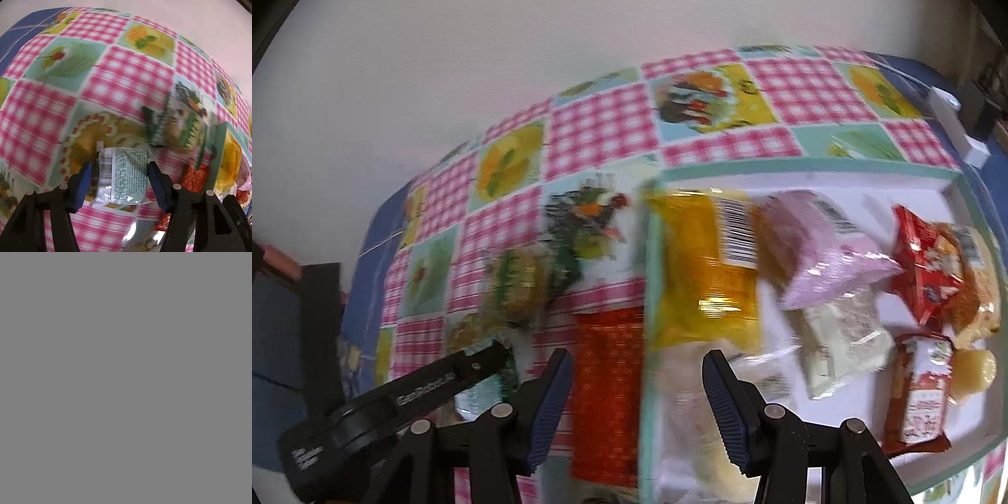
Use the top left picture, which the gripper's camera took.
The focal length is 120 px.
The distance separating the barcode at pixel x=105, y=172 and point x=138, y=199 is roughly 4.3 cm.
The front-to-back separation from point x=106, y=139 back to point x=126, y=80 is 2.6 cm.
Seen from the camera, the barcode at pixel x=105, y=172 lies at a depth of 10.7 cm.
As for point x=138, y=199 and point x=31, y=91, the farther away is point x=31, y=91.
The distance from the camera to point x=193, y=133 is 11.8 cm.
The distance separating point x=131, y=75 and point x=103, y=155 is roughly 12.4 cm.
The distance from the camera to point x=131, y=75 is 17.1 cm.
The distance between the lens and point x=103, y=155 is 11.4 cm.
